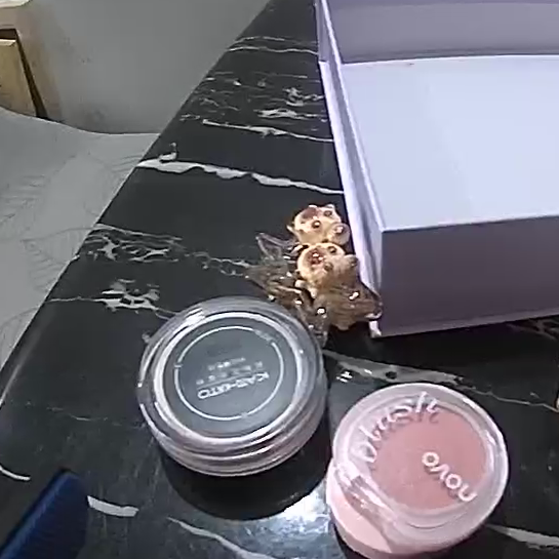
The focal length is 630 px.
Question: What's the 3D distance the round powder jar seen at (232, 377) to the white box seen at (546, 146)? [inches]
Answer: 8.7

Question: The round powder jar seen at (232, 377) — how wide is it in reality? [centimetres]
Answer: 6.4

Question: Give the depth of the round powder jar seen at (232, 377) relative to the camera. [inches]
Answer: 8.3

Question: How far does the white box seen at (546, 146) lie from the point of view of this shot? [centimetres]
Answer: 33.1

